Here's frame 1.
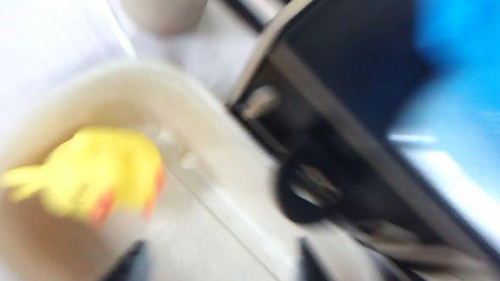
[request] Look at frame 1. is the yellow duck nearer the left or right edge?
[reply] left
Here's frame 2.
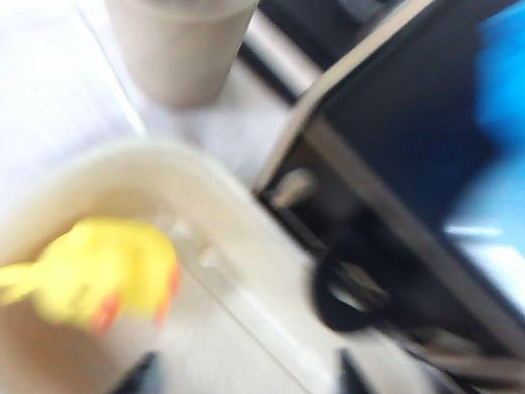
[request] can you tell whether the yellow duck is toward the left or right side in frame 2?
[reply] left
